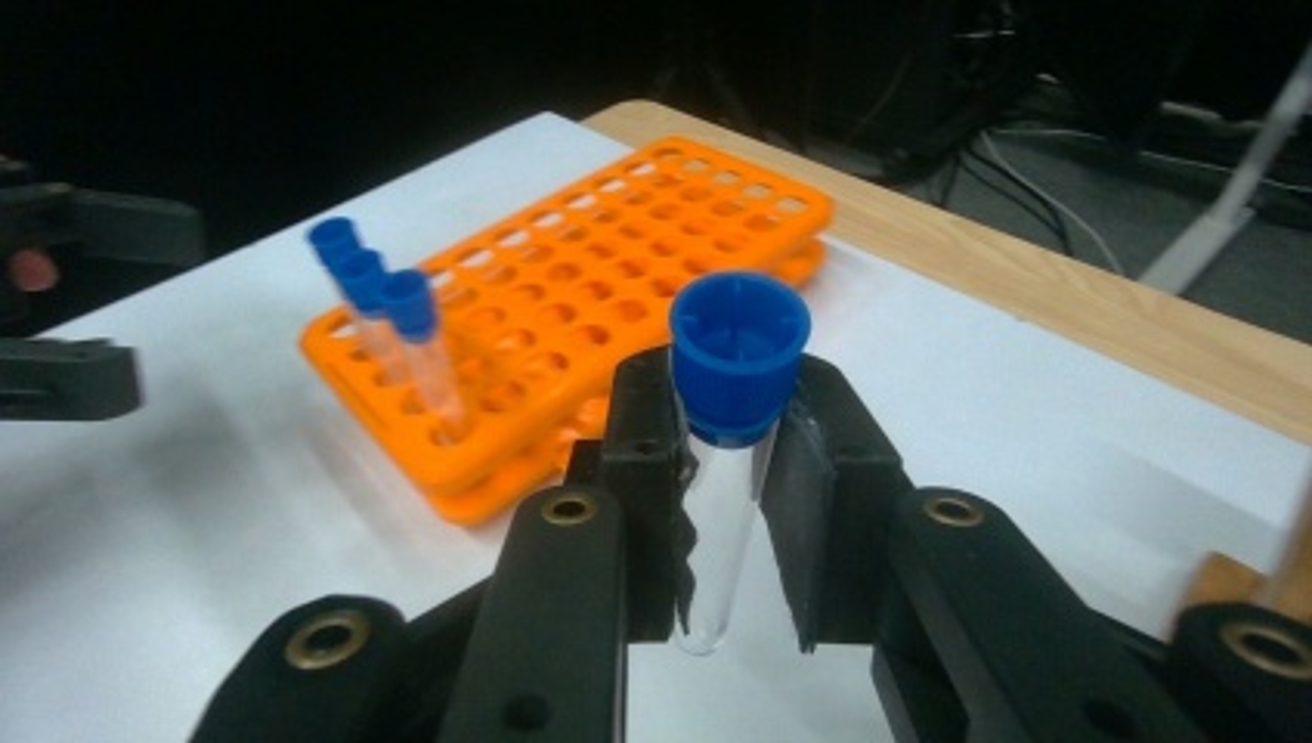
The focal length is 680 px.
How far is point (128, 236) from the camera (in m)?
0.265
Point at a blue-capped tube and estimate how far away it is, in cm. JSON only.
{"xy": [406, 298], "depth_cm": 19.8}
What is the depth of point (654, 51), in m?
1.495
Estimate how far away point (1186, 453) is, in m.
0.274
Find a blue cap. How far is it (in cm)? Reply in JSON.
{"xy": [741, 317], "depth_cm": 7.2}
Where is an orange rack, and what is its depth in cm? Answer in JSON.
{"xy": [558, 286], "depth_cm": 30.7}
